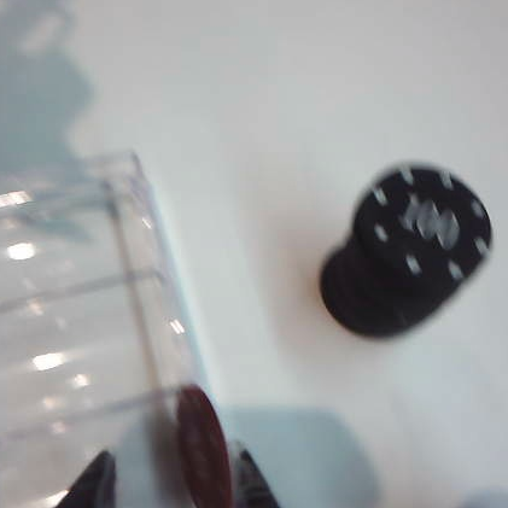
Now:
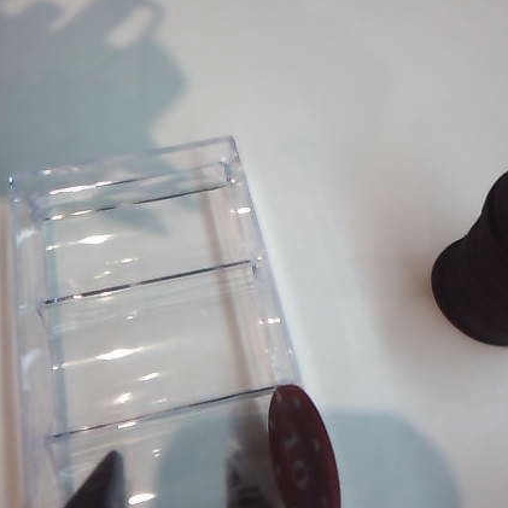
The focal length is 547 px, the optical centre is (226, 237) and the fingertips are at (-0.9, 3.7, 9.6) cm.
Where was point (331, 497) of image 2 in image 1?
[225, 486]
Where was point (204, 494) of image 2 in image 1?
[124, 490]
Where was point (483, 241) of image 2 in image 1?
[352, 248]
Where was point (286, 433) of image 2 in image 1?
[189, 430]
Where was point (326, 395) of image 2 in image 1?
[230, 392]
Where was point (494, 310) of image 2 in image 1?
[367, 309]
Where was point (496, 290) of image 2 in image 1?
[366, 291]
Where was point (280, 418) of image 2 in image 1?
[184, 416]
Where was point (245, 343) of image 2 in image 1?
[154, 347]
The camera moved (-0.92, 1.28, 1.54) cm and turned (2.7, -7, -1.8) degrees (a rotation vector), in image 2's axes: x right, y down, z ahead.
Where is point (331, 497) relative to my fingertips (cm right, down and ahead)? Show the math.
Match in image 1: (225, 486)
Lens distortion: small
Corrected for the turn = (225, 486) rotated by (-2.7, 7, 1.8) degrees = (284, 520)
Parallax in x = 284 - 331 = -47 px
Pixels from centre = 284 - 226 = 58 px
Depth = (focal length × move right - pixels from centre × move ahead) / parallax = (547 × (-0.92) - 58 × 1.54) / (-47) = (-503.24 - 89.32) / (-47) = -592.56 / (-47) = 12.6 cm
Right of the camera = (x - centre x) × depth / focal length = (331 - 226) × 12.6 / 547 = 2.4 cm
Down from the camera = (y - centre y) × depth / focal length = (497 - 237) × 12.6 / 547 = 6.0 cm
From the fingertips = (right, down, depth) - fingertips = (2.4, 6.0, 12.6) - (-0.9, 3.7, 9.6) = (3.3, 2.3, 3.0) cm
Would the fingertips close on that exact spot? no
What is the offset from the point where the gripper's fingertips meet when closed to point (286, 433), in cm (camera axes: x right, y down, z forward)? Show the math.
Match in image 1: (189, 430)
Lens distortion: small
Corrected for the turn = (189, 430) rotated by (-2.7, 7, 1.8) degrees = (249, 459)
Parallax in x = 249 - 286 = -37 px
Pixels from centre = 249 - 226 = 23 px
Depth = (focal length × move right - pixels from centre × move ahead) / parallax = (547 × (-0.92) - 23 × 1.54) / (-37) = (-503.24 - 35.42) / (-37) = -538.66 / (-37) = 14.6 cm
Right of the camera = (x - centre x) × depth / focal length = (286 - 226) × 14.6 / 547 = 1.6 cm
Down from the camera = (y - centre y) × depth / focal length = (433 - 237) × 14.6 / 547 = 5.2 cm
From the fingertips = (right, down, depth) - fingertips = (1.6, 5.2, 14.6) - (-0.9, 3.7, 9.6) = (2.5, 1.5, 5.0) cm
Would the fingertips close on that exact spot? no
